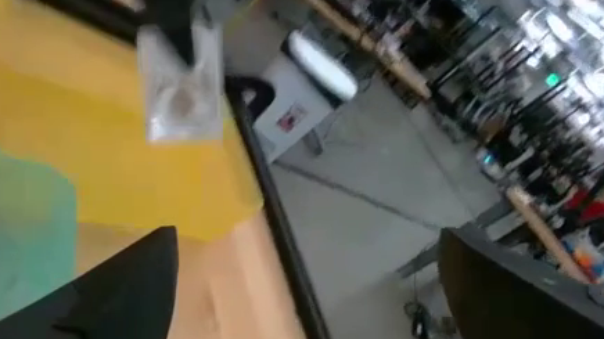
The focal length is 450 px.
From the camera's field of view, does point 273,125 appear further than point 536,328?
Yes

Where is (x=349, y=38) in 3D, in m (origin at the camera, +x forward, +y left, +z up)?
(2.485, -0.254, 0.718)

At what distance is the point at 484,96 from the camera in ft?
16.68

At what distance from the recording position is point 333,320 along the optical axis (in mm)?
1958

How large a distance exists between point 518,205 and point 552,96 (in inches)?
118.02

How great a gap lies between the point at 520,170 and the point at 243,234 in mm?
5008

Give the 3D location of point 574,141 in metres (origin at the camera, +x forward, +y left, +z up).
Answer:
(4.644, -2.687, 0.274)

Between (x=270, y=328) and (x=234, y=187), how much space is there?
0.481 feet

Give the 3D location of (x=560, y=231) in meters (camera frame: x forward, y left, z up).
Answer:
(2.327, -1.281, -0.312)

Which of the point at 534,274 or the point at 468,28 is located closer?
the point at 534,274

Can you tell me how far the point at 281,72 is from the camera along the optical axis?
206.5 centimetres

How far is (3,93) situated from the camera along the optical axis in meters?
0.38

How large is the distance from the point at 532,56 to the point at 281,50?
146.78 inches

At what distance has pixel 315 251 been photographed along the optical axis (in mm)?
2204

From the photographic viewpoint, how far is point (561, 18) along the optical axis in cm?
468.0

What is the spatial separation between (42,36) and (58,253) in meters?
0.26

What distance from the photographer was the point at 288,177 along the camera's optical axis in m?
2.48

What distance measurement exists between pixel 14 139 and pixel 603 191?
280.3 cm

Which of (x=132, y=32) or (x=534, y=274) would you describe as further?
(x=132, y=32)

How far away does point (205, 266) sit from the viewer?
427mm

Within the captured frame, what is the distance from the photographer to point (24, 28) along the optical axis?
0.40 meters

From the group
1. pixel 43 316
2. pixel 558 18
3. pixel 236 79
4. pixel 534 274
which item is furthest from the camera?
pixel 558 18

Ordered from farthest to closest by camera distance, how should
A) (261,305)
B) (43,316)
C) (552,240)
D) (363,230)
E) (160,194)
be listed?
(363,230)
(552,240)
(261,305)
(160,194)
(43,316)
